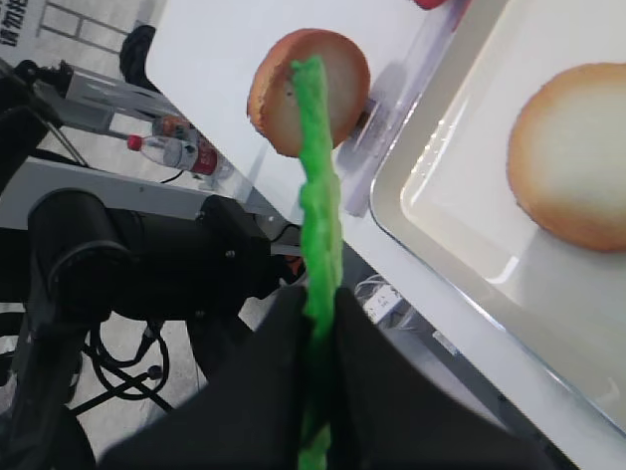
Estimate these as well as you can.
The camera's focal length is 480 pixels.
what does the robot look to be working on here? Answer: It looks like a food assembly task, maybe putting together a toy burger or sandwich.
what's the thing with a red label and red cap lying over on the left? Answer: a plastic bottle
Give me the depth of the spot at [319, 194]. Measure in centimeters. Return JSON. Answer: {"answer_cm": 11.1}
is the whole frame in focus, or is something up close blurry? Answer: No, the dark shape at the bottom center close to the camera is blurry.
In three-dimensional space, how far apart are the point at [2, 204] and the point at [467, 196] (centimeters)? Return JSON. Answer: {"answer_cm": 78.1}
